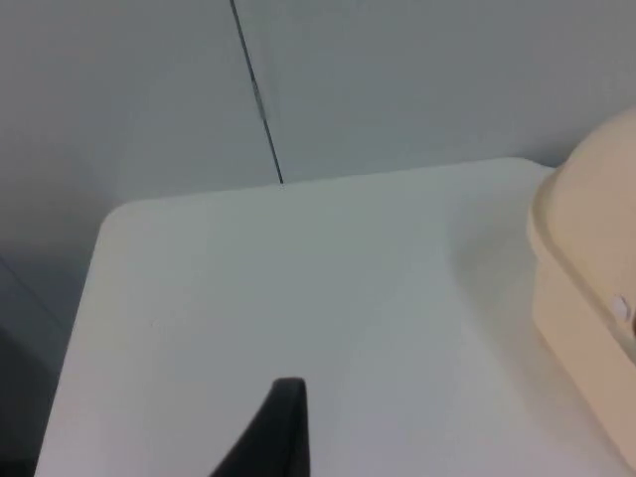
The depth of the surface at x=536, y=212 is 0.468 m.
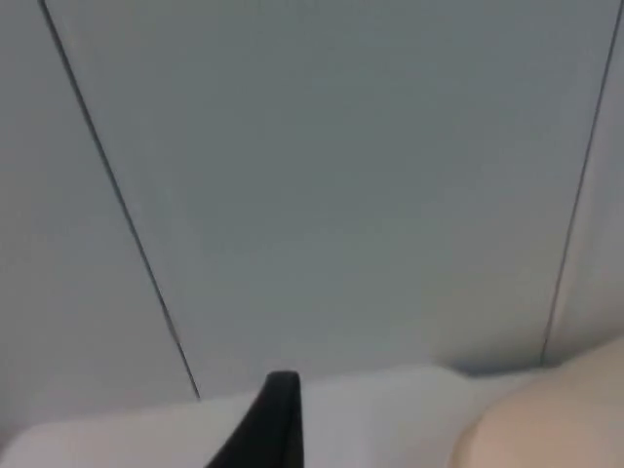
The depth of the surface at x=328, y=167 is 0.492 m.
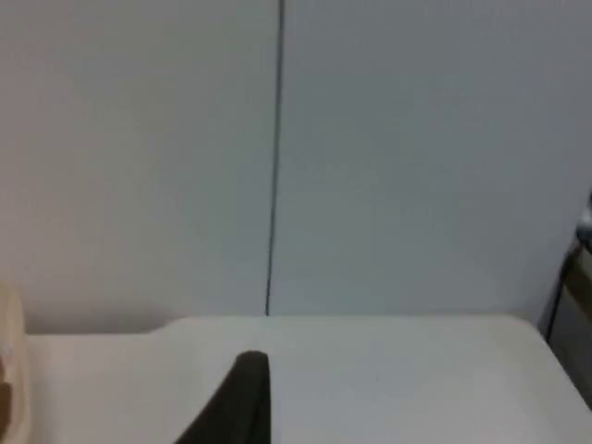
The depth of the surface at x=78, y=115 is 0.591 m.
